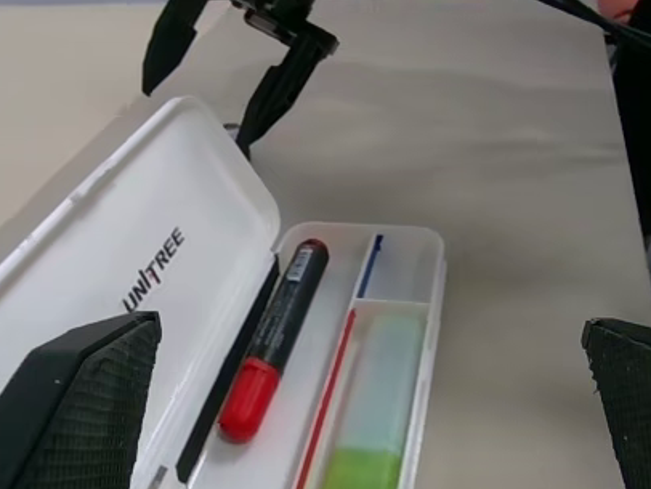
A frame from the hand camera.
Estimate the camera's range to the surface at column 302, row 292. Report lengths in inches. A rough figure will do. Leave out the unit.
11

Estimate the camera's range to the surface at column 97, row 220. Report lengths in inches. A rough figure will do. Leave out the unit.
9

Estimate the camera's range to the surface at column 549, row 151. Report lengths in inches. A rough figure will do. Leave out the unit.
15

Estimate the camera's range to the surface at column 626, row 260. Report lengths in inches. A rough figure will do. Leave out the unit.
12

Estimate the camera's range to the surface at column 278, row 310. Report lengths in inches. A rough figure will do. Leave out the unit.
11

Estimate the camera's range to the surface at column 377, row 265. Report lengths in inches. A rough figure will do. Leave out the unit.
12

